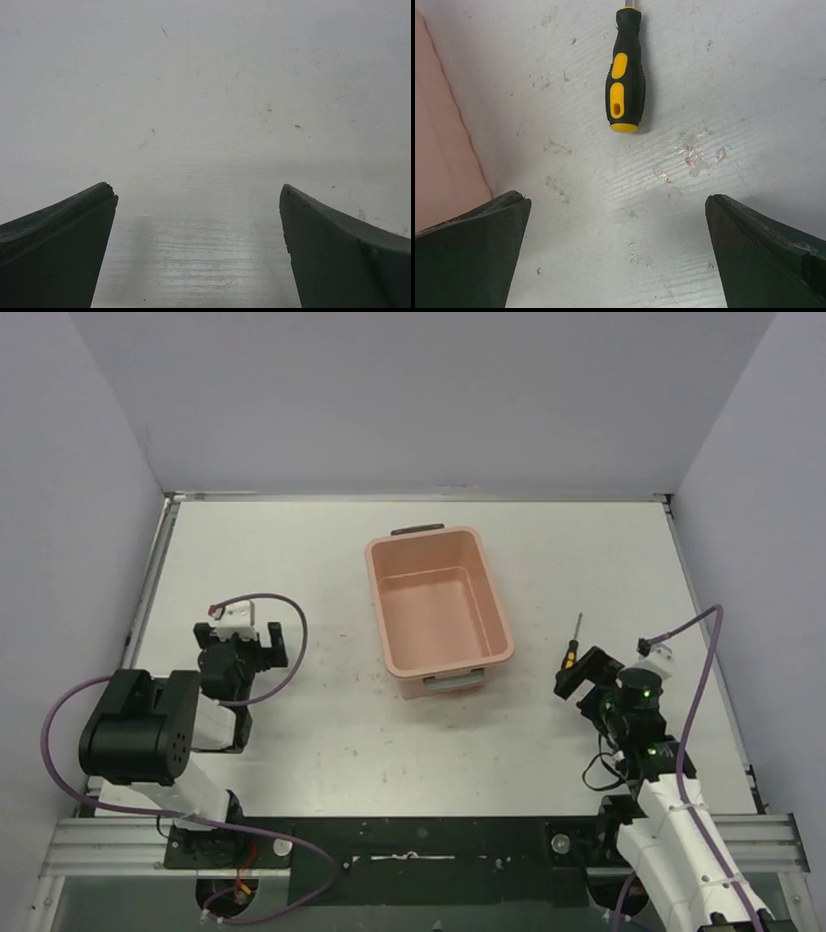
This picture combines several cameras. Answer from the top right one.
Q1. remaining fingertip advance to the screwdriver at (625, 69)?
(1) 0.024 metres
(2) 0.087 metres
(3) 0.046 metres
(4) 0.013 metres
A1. 2

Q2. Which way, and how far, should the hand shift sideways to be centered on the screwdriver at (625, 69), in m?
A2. 0.005 metres right

